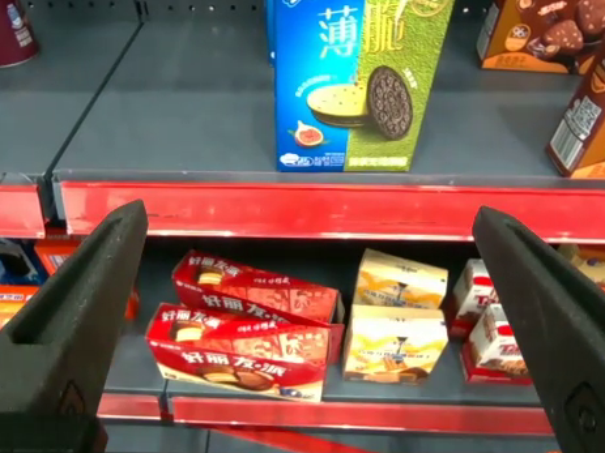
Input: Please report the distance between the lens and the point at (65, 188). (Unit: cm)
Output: Close to 29.8 cm.
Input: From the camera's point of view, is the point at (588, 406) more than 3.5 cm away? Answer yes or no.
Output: yes
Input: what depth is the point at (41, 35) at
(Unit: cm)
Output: I'd say 46.4 cm.
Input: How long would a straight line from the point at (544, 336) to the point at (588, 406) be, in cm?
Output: About 1.6 cm.
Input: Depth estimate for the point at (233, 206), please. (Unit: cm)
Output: About 30.4 cm.
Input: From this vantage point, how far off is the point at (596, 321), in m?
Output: Roughly 0.087 m.
